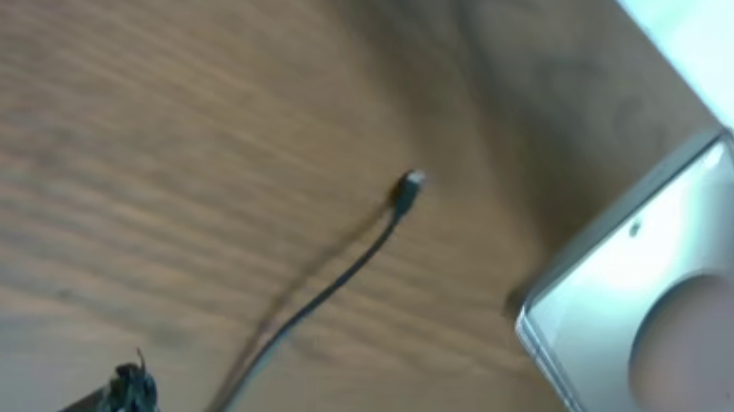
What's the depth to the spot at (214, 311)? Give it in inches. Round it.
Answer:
around 13 in
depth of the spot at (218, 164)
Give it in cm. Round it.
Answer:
around 32 cm
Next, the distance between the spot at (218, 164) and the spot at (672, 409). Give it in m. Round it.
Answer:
around 0.23 m
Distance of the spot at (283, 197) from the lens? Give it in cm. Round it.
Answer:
around 34 cm
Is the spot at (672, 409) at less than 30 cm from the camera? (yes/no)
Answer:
yes
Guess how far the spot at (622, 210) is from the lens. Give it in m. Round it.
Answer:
around 0.15 m
